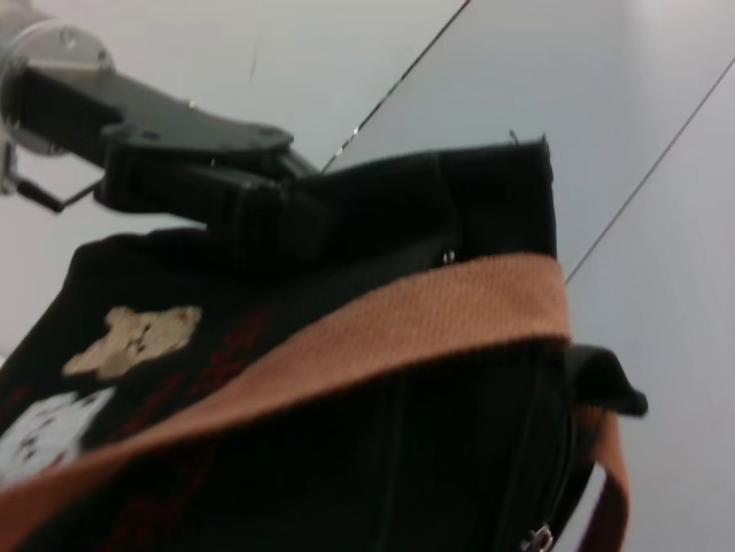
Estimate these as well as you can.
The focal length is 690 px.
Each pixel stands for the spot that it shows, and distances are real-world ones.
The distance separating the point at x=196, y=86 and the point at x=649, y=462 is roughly 589 mm.
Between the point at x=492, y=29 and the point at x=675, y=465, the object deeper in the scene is the point at x=492, y=29.
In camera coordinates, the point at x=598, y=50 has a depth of 817 mm.
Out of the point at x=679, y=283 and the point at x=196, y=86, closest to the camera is the point at x=679, y=283.
